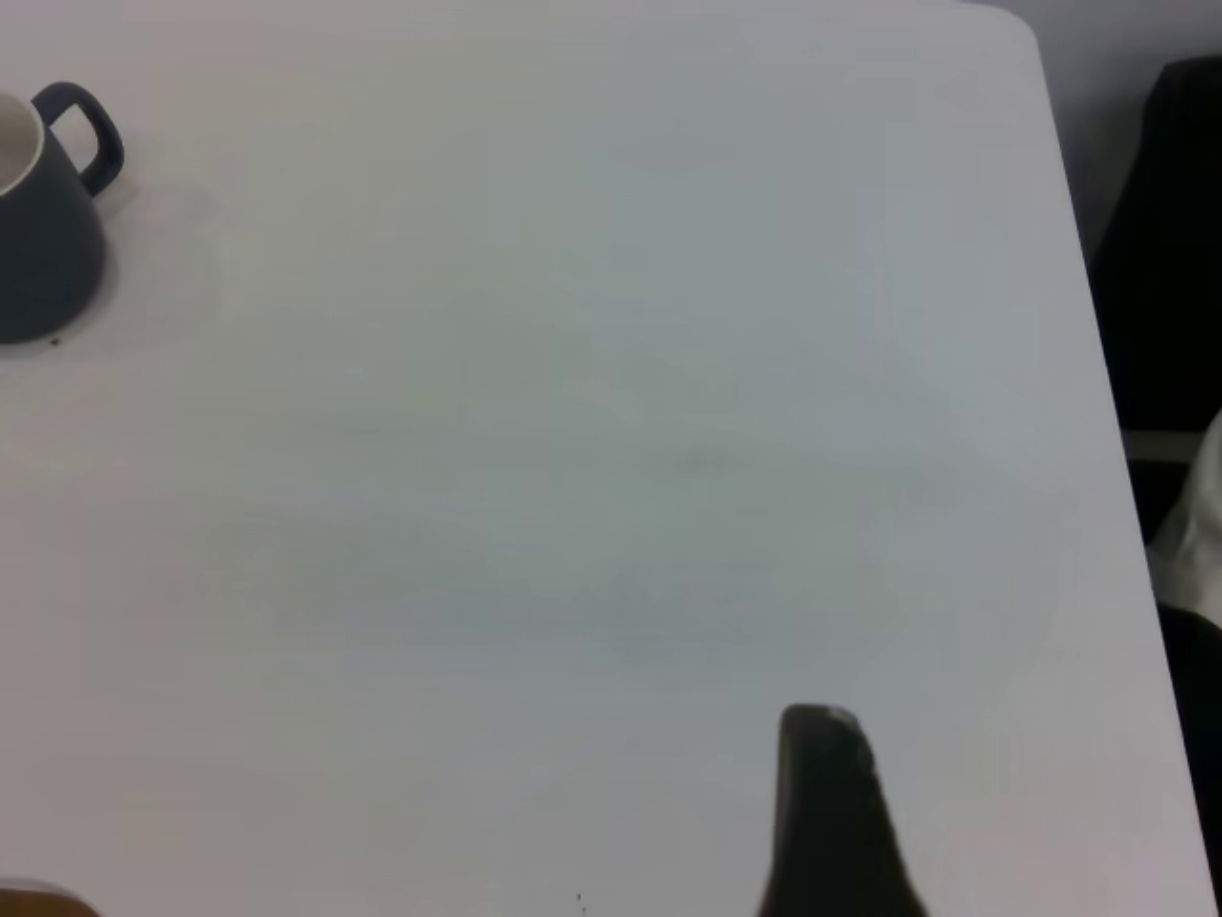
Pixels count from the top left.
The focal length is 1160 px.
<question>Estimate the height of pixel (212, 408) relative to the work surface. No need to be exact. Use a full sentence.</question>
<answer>Relative to the work surface, the height of pixel (212, 408) is 0.00 m.</answer>
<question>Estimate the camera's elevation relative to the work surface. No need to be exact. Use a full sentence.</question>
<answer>The camera is 0.46 m above the work surface.</answer>
